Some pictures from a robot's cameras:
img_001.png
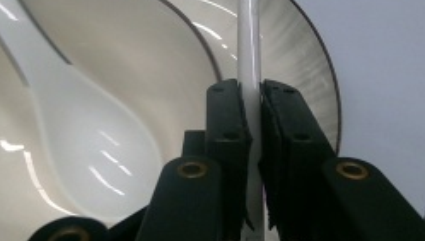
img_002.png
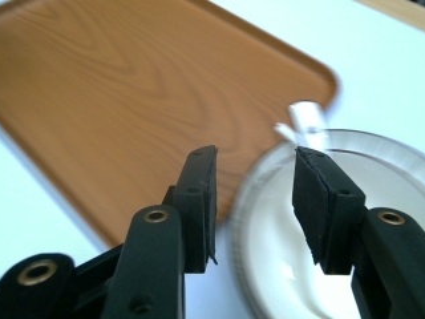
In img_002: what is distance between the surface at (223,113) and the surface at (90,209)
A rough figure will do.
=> My estimate is 0.14 meters.
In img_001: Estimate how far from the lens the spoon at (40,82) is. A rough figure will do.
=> It's roughly 0.14 meters from the lens.
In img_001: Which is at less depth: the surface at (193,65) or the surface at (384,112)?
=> The nearer one is the surface at (193,65).
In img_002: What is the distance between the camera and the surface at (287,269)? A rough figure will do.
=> I'd estimate 0.18 meters.
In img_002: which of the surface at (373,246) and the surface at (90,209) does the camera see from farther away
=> I'd go with the surface at (90,209).
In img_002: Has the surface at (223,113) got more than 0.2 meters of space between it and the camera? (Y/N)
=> Y
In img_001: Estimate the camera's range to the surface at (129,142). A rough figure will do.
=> The surface at (129,142) sits about 0.16 meters away.
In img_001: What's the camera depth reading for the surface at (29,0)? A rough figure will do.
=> 0.14 meters or so.
